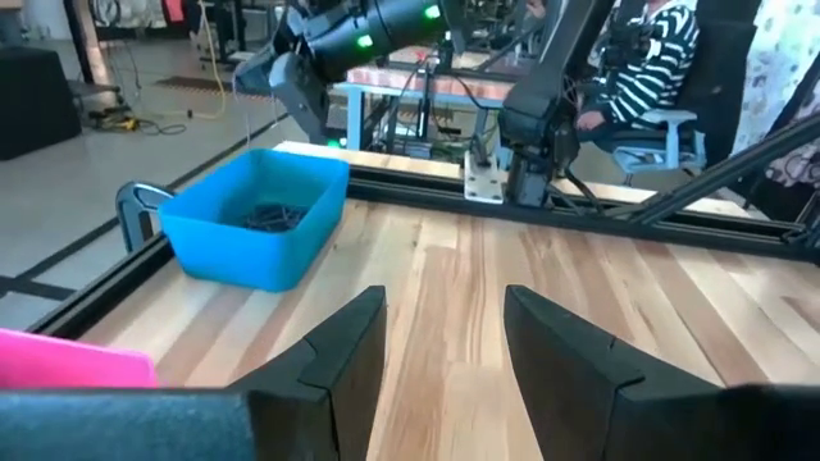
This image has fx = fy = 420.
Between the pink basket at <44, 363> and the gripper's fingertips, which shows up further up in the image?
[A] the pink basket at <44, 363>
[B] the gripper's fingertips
[B]
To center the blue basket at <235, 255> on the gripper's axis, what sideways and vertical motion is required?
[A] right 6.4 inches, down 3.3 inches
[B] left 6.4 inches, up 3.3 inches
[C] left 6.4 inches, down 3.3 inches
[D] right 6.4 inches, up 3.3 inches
[C]
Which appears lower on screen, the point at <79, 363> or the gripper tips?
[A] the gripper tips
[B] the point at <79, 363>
[B]
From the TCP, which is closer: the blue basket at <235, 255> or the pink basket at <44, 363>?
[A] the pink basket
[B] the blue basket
[A]
